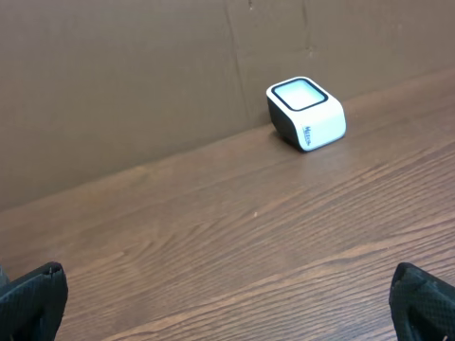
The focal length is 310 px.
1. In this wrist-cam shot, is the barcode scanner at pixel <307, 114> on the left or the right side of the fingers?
Right.
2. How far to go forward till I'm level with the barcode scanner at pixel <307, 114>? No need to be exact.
0.40 m.
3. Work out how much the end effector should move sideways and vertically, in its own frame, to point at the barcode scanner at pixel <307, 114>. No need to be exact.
0.13 m to the right, 0.06 m down.
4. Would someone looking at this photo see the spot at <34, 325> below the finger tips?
Yes.
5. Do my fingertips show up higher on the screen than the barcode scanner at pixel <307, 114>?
No.
